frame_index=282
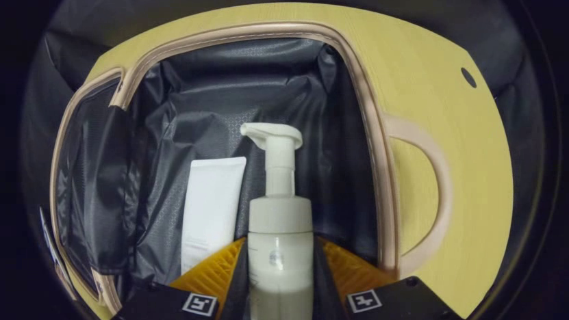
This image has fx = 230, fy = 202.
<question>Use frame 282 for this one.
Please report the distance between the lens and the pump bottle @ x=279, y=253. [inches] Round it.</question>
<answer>4 inches</answer>
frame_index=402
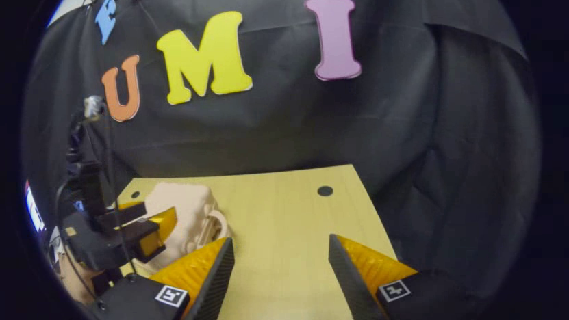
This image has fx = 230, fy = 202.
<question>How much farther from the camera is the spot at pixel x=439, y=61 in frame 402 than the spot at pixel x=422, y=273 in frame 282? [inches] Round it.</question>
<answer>16 inches</answer>
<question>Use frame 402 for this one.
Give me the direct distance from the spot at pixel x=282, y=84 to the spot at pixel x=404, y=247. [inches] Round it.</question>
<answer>46 inches</answer>
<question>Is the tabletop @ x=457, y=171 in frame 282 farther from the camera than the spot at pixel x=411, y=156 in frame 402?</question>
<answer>no</answer>
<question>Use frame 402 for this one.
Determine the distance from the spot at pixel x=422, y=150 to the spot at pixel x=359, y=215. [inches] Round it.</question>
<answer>19 inches</answer>
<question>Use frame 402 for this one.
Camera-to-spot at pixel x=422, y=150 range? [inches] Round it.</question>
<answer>31 inches</answer>
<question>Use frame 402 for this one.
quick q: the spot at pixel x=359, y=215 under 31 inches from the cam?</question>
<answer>yes</answer>
